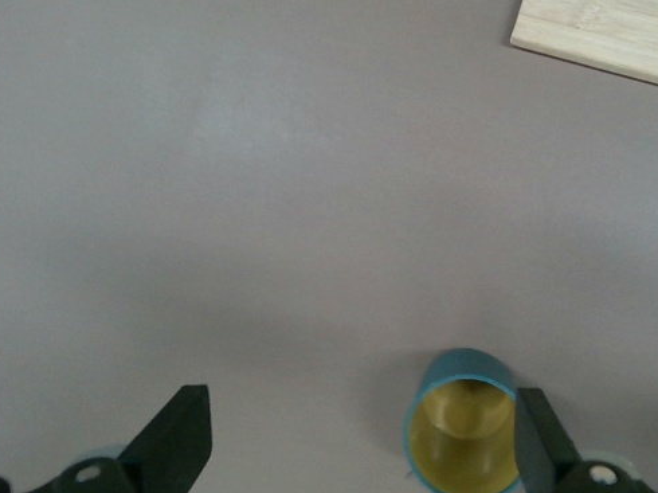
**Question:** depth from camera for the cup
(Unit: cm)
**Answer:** 42.0

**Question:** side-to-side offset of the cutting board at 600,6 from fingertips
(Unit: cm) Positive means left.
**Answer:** -17.2

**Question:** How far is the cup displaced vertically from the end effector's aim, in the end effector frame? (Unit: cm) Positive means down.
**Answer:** 12.9

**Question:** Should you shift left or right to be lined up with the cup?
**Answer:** right

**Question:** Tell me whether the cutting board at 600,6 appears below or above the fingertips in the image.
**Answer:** above

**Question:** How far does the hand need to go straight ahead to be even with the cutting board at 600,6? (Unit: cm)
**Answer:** 26.4

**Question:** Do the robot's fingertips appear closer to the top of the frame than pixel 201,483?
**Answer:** yes

